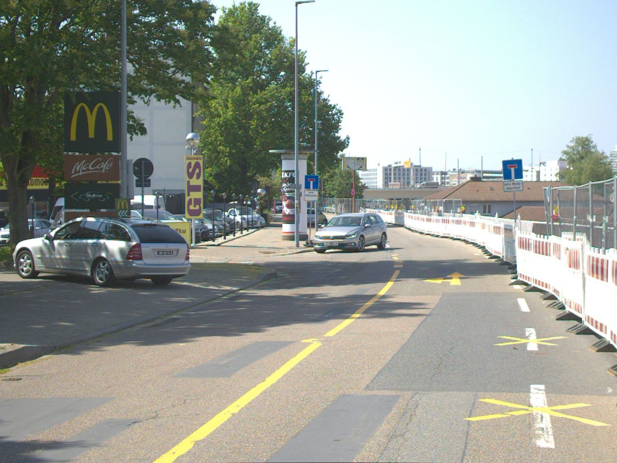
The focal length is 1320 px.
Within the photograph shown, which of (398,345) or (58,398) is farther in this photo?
(398,345)

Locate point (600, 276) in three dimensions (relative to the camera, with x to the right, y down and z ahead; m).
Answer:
(3.67, 0.55, 16.56)

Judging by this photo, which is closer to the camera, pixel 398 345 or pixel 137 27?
pixel 398 345

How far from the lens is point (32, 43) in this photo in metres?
32.3

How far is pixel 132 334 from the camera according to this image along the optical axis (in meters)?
17.8

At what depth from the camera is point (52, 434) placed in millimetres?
9521

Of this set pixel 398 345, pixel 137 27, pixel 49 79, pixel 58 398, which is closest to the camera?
pixel 58 398

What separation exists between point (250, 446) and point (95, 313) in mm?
11920

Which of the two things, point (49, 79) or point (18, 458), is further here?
point (49, 79)

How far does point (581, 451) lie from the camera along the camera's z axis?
853cm

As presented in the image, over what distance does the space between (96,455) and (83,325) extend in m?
9.95

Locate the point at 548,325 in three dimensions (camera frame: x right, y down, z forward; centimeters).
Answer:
(328, 128, 1807)

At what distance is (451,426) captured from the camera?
9462 millimetres

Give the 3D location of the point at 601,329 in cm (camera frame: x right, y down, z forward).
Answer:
(360, 120, 1620)

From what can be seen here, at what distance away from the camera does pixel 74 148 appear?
3507cm

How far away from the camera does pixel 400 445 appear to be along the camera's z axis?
8.83m

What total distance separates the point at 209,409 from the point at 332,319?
28.4 feet

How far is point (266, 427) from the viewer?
9.52 m

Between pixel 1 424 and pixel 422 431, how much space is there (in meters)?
3.21

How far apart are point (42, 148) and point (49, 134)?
18.4 inches

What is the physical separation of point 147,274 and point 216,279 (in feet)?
11.4

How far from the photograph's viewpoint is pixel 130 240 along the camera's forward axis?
2640 centimetres

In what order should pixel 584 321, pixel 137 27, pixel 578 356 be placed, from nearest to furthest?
pixel 578 356 < pixel 584 321 < pixel 137 27
